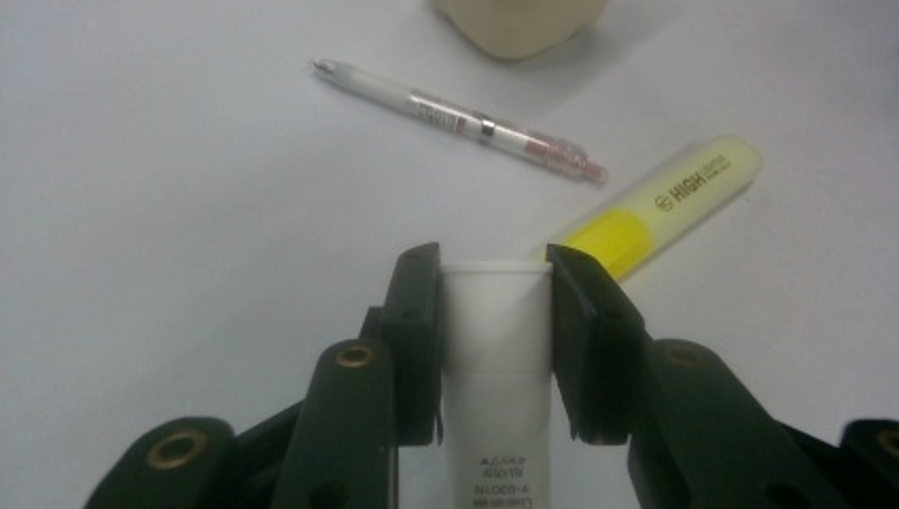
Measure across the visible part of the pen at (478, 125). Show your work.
Real size ~ 14.6 cm
Opposite edges: (312, 63), (604, 172)
Apparent size = sqrt((604 - 312)**2 + (172 - 63)**2) = 312 px
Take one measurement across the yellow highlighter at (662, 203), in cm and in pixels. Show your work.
Real size ~ 2.7 cm
Opposite edges: (646, 180), (684, 232)
Apparent size = sqrt((684 - 646)**2 + (232 - 180)**2) = 64 px
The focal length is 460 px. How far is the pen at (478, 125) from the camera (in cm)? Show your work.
Depth = focal length * real size / apparent size = 460 * 14.6 / 312 = 21.5 cm
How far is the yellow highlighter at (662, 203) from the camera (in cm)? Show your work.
Depth = focal length * real size / apparent size = 460 * 2.7 / 64 = 19.4 cm
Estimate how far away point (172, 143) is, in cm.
19.8
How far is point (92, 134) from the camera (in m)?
0.197
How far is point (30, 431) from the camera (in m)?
0.142
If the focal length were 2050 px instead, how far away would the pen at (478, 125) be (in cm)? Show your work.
Depth = focal length * real size / apparent size = 2050 * 14.6 / 312 = 95.9 cm
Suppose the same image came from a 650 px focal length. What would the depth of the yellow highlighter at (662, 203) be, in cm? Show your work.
Depth = focal length * real size / apparent size = 650 * 2.7 / 64 = 27.4 cm
